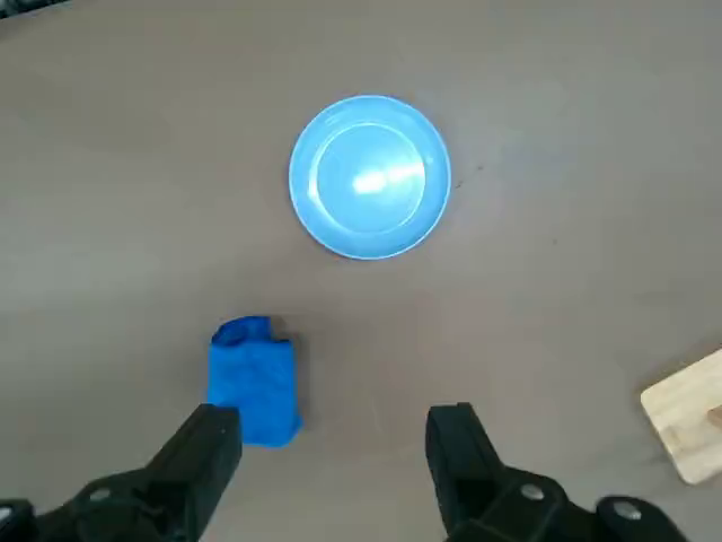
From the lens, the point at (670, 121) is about 0.538 meters away.
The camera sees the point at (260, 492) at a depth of 0.628 meters.
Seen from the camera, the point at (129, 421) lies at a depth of 0.613 meters.
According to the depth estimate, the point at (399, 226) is 0.553 meters from the camera.
